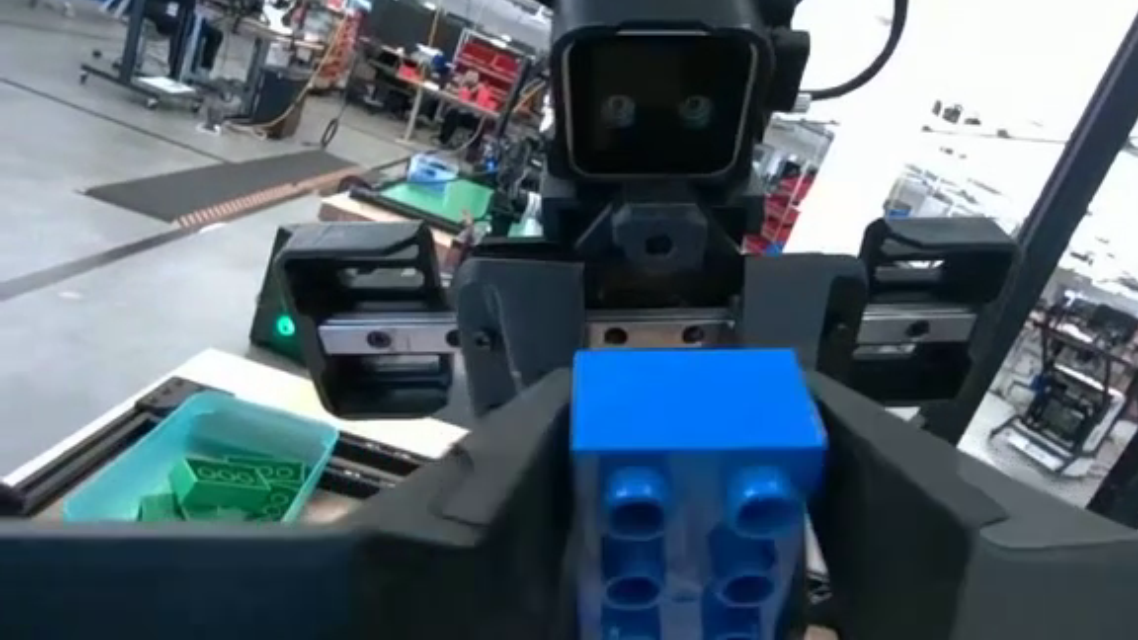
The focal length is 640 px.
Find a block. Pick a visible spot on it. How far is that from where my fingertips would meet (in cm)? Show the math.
Where the fingertips would meet: pixel (695, 402), depth ≈ 11.0 cm
Block: pixel (696, 453), depth ≈ 8.0 cm
Forward = object depth − fingertip depth = 8.0 − 11.0 = -3.0 cm
Right of the fingertips ≈ -0.3 cm
Down from the fingertips ≈ 0.1 cm
Straight-line distance = √(forward² + right² + down²) = √((-3.0)² + (-0.3)² + 0.1²) = 3.0 cm
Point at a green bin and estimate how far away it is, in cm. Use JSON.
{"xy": [208, 461], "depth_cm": 55.4}
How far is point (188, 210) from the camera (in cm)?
349.0
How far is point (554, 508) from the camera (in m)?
0.083
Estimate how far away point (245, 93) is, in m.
5.326
